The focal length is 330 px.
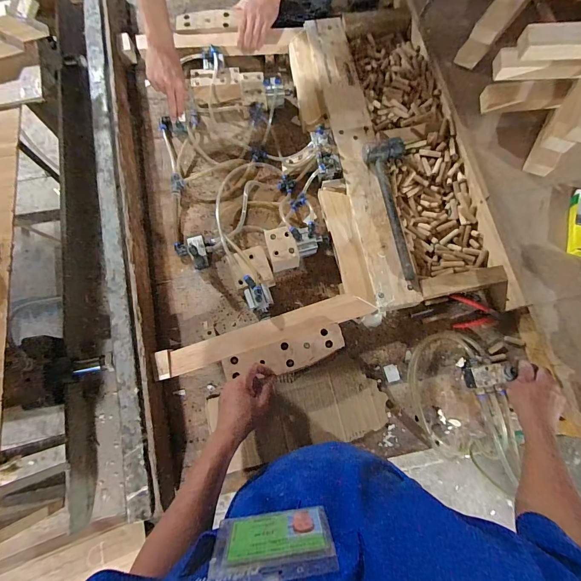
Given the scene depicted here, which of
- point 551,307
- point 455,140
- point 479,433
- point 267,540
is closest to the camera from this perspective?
point 267,540

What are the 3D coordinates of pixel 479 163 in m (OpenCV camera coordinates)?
(0.418, -0.280, 0.739)

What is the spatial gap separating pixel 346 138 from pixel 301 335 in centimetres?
49.0

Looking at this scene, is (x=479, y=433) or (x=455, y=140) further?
(x=455, y=140)

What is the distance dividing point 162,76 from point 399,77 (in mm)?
583

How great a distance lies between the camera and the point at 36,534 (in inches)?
55.80

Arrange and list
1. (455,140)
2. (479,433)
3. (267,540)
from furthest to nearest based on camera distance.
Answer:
(455,140) → (479,433) → (267,540)

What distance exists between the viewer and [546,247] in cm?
68.5

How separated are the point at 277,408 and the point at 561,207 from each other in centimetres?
73.3

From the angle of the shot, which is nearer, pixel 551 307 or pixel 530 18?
pixel 551 307

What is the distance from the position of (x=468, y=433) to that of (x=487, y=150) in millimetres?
624

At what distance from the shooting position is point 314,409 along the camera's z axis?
0.72m

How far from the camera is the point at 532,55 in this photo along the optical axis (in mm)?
592

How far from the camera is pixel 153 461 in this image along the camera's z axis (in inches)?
24.45

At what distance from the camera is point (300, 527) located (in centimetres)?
30.7

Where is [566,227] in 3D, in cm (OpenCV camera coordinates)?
(56.7, -12.9, 68.6)

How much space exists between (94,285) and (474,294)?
91.0cm

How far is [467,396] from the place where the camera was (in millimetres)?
709

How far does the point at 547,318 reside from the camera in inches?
25.42

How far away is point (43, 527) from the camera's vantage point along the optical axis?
1.44 m

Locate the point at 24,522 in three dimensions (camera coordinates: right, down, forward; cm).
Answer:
(-49.4, 43.1, 62.1)

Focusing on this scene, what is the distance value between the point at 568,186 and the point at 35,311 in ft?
6.90

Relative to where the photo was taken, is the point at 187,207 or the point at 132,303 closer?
the point at 132,303
